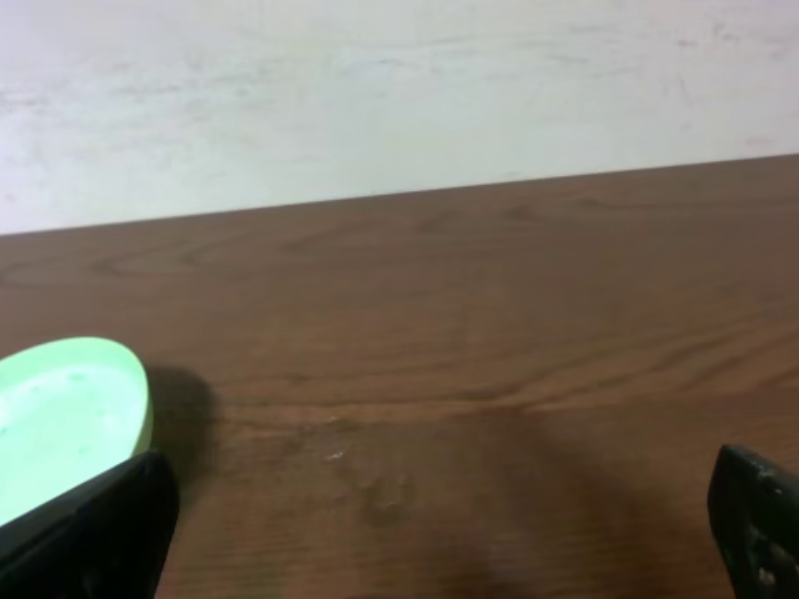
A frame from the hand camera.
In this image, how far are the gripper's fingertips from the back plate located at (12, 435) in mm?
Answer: 333 mm away.
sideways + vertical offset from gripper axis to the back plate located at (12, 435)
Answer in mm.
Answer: It's 248 mm left and 133 mm down.
